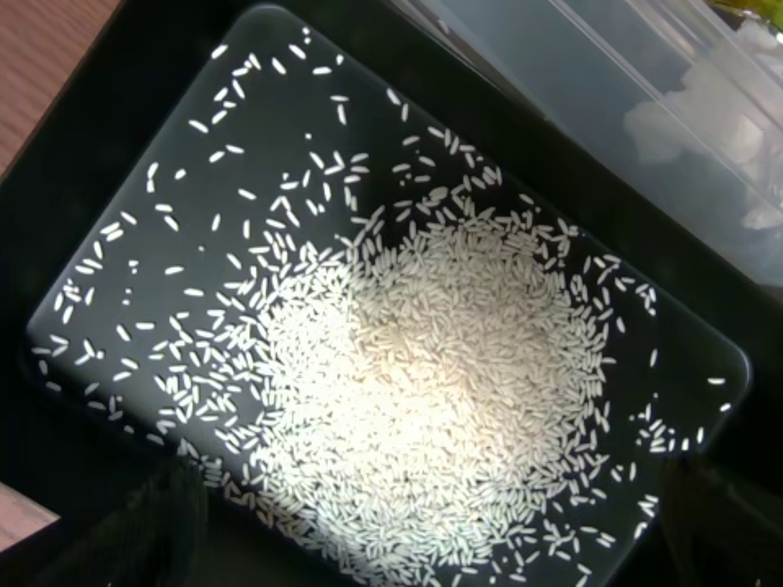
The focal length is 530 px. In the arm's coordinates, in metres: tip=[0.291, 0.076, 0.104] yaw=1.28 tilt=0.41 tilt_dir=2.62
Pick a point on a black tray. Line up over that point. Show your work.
Black tray: at (59, 459)
Going straight down, the gripper lands at: (398, 368)
Error right in the image ≈ -0.115 m
Error up in the image ≈ -0.027 m
Image right, in the arm's axes = (cos(yaw), sin(yaw)) = (cos(1.28), sin(1.28)) = (0.287, 0.958)
Image up, in the arm's axes = (-sin(yaw), cos(yaw)) = (-0.958, 0.287)
Move = error right × image right + error up × image up = -0.115 × (0.287, 0.958) + (-0.027) × (-0.958, 0.287) = (-0.007, -0.118) m
New position = tip + move = (0.291, 0.076) + (-0.007, -0.118) = (0.284, -0.042) m
Distance to move = √((-0.007)² + (-0.118)²) = 0.118 m
Lined up to begin with (within 0.02 m)? 0.118 ≥ 0.02, so no
